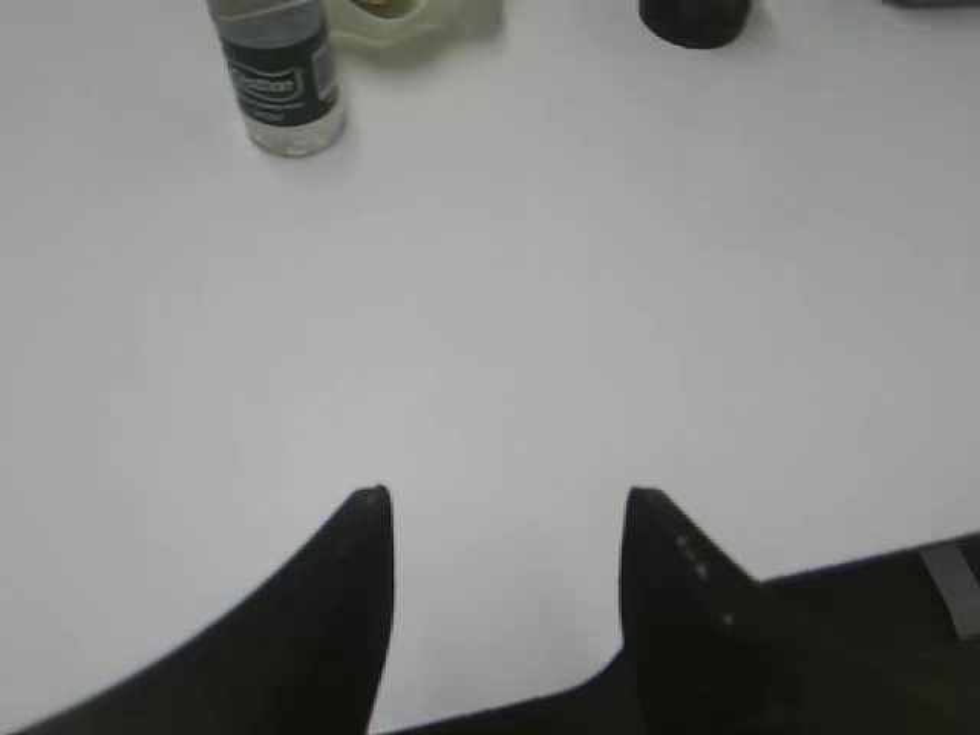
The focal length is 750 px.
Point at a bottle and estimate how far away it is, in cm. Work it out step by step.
Pixel: (273, 39)
Endpoints: (234, 84), (331, 55)
Size in the image = √((331 − 234)² + (84 − 55)²) = 101 px
Physical size ≈ 5.5 cm
Distance = focal length × physical size ÷ size in the image = 750 × 5.5 ÷ 101 = 40.8 cm
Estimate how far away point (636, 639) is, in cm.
10.9
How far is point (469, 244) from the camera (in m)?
0.448
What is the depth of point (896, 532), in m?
0.369
